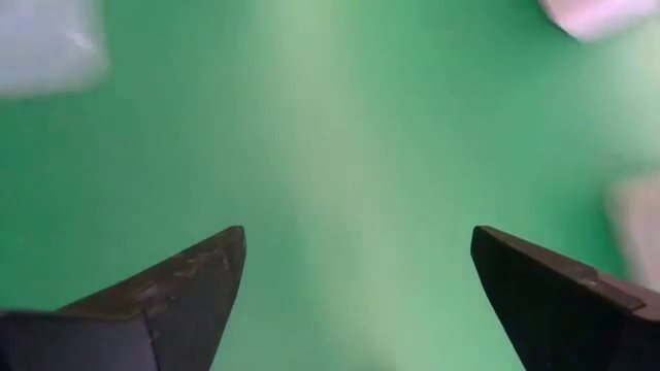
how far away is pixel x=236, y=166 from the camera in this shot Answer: 23.3 centimeters.
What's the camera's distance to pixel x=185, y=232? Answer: 22.3 centimeters.
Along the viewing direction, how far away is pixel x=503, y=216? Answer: 24.8 centimeters.
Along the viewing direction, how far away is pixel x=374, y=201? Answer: 24.0 centimeters.
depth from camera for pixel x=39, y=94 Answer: 22.5 centimeters.
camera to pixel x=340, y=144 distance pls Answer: 24.3 centimeters.
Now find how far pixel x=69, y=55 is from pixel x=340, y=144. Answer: 19.6 centimeters.
